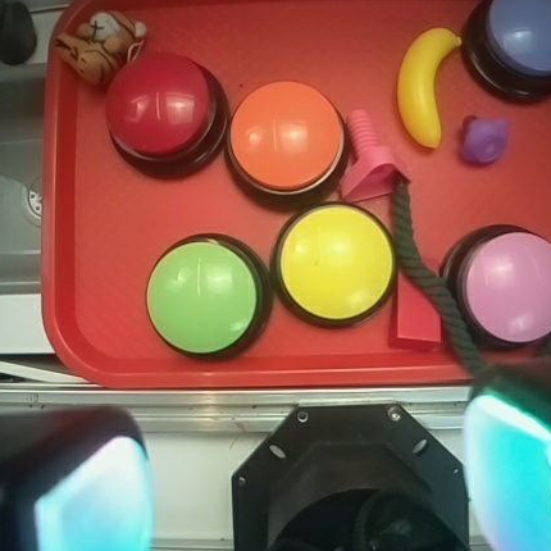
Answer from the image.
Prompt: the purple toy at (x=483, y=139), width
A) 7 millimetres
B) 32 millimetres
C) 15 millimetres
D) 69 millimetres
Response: B) 32 millimetres

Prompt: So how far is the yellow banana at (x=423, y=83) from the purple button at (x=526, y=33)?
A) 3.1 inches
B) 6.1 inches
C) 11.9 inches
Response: A) 3.1 inches

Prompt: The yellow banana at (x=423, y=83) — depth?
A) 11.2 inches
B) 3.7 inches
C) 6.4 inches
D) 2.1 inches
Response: A) 11.2 inches

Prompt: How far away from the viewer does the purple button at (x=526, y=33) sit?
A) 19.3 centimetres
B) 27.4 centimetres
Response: B) 27.4 centimetres

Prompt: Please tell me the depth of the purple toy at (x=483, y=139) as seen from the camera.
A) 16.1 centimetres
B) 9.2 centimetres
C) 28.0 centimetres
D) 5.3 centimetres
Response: C) 28.0 centimetres

